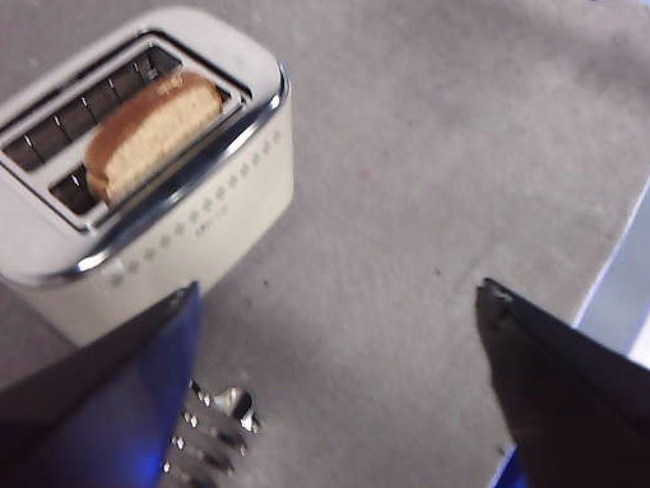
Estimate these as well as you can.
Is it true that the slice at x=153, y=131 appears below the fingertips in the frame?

no

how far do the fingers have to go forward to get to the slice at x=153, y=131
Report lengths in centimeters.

27 cm

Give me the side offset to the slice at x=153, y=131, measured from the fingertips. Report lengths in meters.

0.13 m to the left

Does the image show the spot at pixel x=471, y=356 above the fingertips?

no

